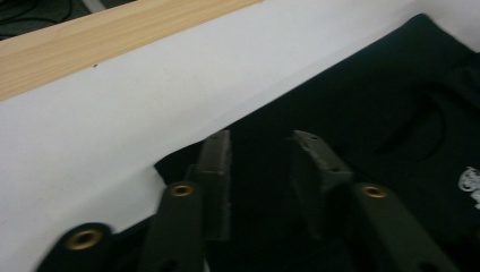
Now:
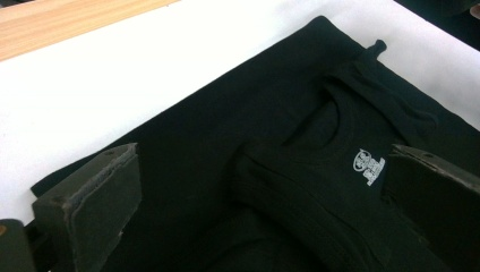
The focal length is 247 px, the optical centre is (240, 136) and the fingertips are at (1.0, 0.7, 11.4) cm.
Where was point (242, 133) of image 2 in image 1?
[337, 135]
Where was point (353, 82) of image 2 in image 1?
[465, 91]
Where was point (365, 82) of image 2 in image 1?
[477, 91]
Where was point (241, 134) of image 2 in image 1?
[336, 136]
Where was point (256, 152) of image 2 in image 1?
[353, 157]
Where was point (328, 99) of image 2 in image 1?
[433, 108]
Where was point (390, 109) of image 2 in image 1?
out of view
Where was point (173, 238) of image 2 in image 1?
[271, 229]
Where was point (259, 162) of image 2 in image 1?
[357, 167]
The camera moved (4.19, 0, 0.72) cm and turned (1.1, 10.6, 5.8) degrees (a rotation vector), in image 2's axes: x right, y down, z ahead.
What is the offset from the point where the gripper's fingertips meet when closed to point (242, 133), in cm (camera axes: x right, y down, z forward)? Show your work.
Match in image 1: (337, 135)
Lens distortion: small
With the camera's turn undone = (337, 135) rotated by (-1.1, -10.6, -5.8) degrees = (287, 133)
Shift in x = 287 - 242 = 45 px
Pixels from centre = 287 - 240 = 47 px
Depth = (focal length * move right - pixels from centre * move ahead) / shift = (247 * 4.19 - 47 * 0.72) / 45 = (1034.93 - 33.84) / 45 = 1001.09 / 45 = 22.2 cm
Right of the camera = (x - centre x) * depth / focal length = (242 - 240) * 22.2 / 247 = 0.2 cm
Down from the camera = (y - centre y) * depth / focal length = (133 - 136) * 22.2 / 247 = -0.3 cm
From the fingertips = (right, down, depth) - fingertips = (0.2, -0.3, 22.2) - (1.0, 0.7, 11.4) = (-0.8, -1.0, 10.8) cm
Would closing now pinch that exact spot? no
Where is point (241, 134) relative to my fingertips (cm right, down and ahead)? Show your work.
Match in image 1: (336, 136)
Lens distortion: small
With the camera's turn undone = (336, 136) rotated by (-1.1, -10.6, -5.8) degrees = (286, 134)
Shift in x = 286 - 241 = 45 px
Pixels from centre = 286 - 240 = 46 px
Depth = (focal length * move right - pixels from centre * move ahead) / shift = (247 * 4.19 - 46 * 0.72) / 45 = (1034.93 - 33.12) / 45 = 1001.81 / 45 = 22.3 cm
Right of the camera = (x - centre x) * depth / focal length = (241 - 240) * 22.3 / 247 = 0.1 cm
Down from the camera = (y - centre y) * depth / focal length = (134 - 136) * 22.3 / 247 = -0.2 cm
From the fingertips = (right, down, depth) - fingertips = (0.1, -0.2, 22.3) - (1.0, 0.7, 11.4) = (-0.9, -0.9, 10.9) cm
Would closing now pinch that exact spot? no
